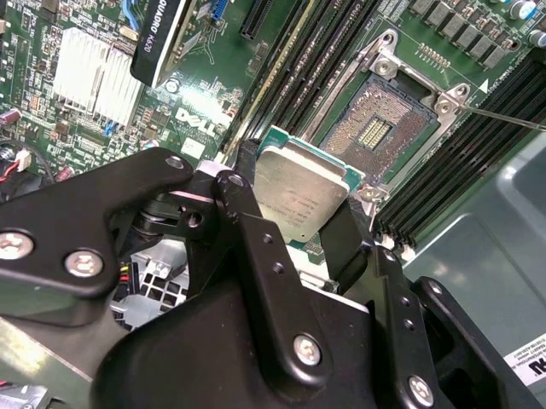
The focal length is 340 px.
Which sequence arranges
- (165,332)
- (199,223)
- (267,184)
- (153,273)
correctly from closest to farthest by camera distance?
(165,332), (199,223), (267,184), (153,273)

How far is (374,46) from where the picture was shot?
7.20 inches

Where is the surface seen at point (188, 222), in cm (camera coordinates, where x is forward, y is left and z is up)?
(10.8, 2.7, -0.7)

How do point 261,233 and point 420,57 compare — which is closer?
point 261,233

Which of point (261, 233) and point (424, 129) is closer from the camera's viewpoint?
point (261, 233)

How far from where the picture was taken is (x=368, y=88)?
196 millimetres

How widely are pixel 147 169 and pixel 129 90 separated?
0.400ft

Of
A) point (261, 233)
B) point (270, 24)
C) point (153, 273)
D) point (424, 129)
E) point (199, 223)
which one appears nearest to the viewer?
point (261, 233)

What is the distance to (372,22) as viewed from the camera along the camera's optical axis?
17.7cm

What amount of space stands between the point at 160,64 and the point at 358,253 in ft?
0.34

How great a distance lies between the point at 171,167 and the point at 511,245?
0.20m

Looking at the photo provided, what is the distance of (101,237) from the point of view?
6.9 cm

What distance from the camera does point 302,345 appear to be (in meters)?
0.07

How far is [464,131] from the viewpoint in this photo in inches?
8.20

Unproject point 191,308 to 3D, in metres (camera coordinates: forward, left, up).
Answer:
(0.070, 0.017, -0.022)

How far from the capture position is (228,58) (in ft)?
0.62

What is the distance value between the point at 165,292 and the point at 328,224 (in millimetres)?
193

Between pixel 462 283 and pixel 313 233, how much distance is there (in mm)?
124

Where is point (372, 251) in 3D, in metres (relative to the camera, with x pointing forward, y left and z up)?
(0.126, -0.038, -0.019)

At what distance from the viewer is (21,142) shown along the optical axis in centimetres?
22.0

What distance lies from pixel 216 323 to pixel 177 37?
101 mm

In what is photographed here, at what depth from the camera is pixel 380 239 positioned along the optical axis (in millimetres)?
248
